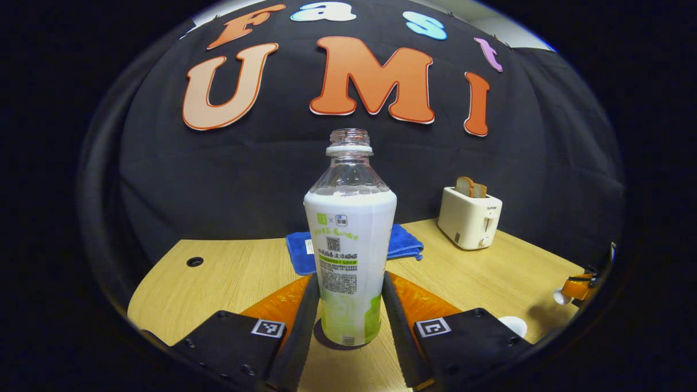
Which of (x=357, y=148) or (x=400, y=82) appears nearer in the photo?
(x=357, y=148)

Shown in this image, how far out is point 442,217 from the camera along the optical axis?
1.715ft

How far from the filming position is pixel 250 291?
0.28 m

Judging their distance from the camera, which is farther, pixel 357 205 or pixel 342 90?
pixel 342 90

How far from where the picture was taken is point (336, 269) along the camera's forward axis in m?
0.11

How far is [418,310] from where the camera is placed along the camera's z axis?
83 mm

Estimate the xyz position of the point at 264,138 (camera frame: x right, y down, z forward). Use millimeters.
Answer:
(-219, -174, 426)

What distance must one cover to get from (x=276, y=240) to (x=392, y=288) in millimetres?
465

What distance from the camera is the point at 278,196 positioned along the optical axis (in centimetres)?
48.7

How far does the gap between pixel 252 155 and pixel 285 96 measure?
202mm

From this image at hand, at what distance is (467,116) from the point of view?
453 millimetres

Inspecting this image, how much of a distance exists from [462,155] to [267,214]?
2.093ft

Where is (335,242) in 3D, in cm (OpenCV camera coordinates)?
(-0.8, 3.0, 10.2)

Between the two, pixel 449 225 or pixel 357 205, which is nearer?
pixel 357 205

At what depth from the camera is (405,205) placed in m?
0.56

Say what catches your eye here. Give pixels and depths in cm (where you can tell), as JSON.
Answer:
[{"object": "bottle", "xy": [350, 240], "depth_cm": 10.0}, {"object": "lid", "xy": [558, 297]}, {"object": "cup", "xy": [512, 326]}]

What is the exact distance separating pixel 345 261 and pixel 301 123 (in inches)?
17.49

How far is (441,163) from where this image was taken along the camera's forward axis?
50.9cm
